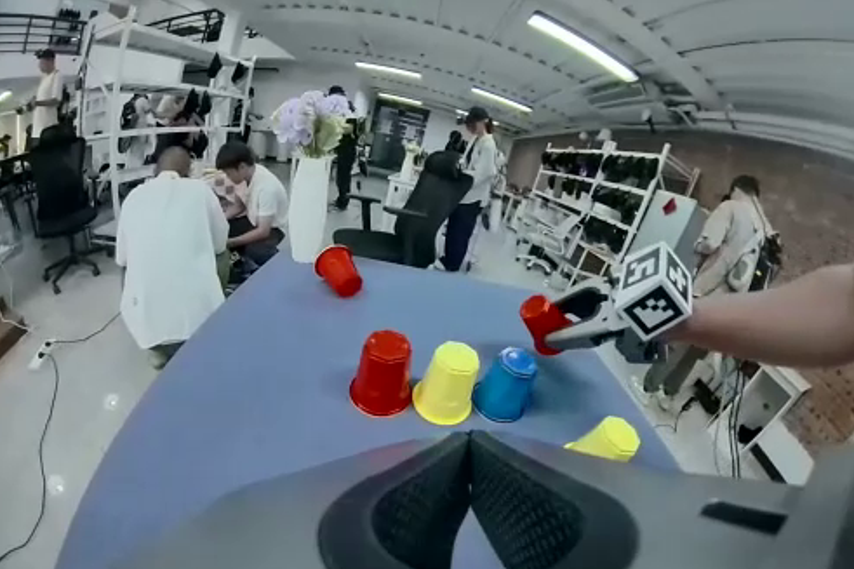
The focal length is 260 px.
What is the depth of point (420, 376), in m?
0.344
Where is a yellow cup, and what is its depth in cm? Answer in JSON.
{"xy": [442, 395], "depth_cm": 27.8}
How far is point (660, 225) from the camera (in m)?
2.224
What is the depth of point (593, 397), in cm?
40.1
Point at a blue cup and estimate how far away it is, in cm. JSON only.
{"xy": [500, 399], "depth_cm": 30.5}
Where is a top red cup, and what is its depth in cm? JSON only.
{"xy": [543, 317], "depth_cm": 37.0}
